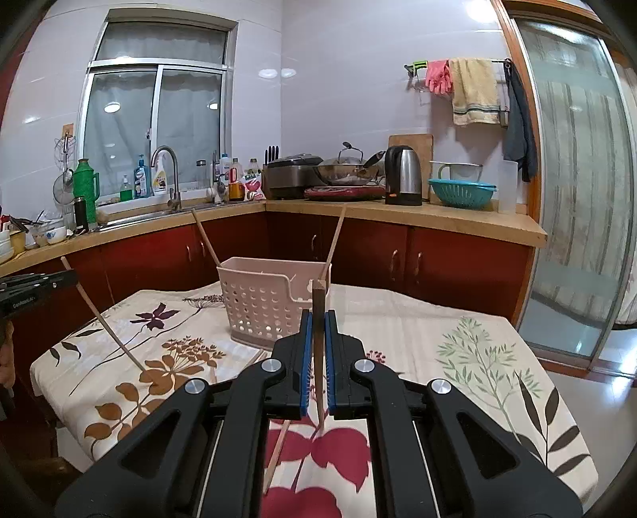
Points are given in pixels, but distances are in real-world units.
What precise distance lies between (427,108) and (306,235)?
921 millimetres

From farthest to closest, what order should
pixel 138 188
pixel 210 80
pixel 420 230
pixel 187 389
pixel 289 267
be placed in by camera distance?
pixel 210 80 → pixel 138 188 → pixel 420 230 → pixel 289 267 → pixel 187 389

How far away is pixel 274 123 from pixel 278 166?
30.62 inches

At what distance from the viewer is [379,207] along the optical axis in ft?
2.616

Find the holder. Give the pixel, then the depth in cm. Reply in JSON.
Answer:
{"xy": [267, 299], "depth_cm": 37.1}

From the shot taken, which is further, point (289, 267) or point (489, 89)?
point (489, 89)

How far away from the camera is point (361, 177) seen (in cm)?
107.1

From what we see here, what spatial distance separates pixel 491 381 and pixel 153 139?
1.874m

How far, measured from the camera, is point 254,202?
1.221m

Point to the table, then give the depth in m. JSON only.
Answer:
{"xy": [458, 319], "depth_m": 0.460}

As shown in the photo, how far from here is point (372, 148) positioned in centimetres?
130.6

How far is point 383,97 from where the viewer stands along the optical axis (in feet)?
3.809

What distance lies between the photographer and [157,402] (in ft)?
0.836

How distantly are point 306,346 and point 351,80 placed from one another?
1.652 metres

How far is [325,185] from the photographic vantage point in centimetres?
122.3

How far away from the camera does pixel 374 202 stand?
0.967 meters

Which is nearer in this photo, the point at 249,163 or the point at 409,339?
the point at 409,339

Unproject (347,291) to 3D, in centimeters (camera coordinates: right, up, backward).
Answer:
(7.9, -9.5, -66.7)

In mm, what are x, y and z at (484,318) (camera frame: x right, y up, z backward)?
(373, -139, -448)
